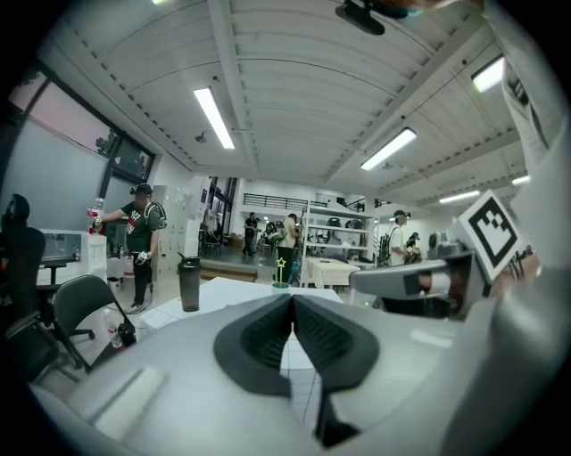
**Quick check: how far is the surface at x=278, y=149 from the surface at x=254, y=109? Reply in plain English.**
Straight-line distance, the surface at x=278, y=149 to the surface at x=254, y=109: 104 centimeters.

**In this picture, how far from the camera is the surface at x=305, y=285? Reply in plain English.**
The distance from the camera to the surface at x=305, y=285 is 233 centimeters.

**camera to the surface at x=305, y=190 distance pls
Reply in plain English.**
Measured from the camera, the surface at x=305, y=190 is 496 centimeters away.

